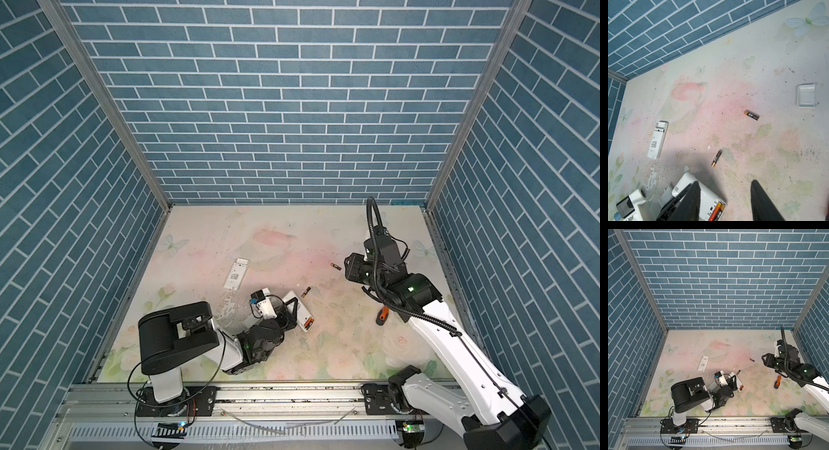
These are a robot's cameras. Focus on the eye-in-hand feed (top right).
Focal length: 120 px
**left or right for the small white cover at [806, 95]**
right

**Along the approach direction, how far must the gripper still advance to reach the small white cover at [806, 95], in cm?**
23.1

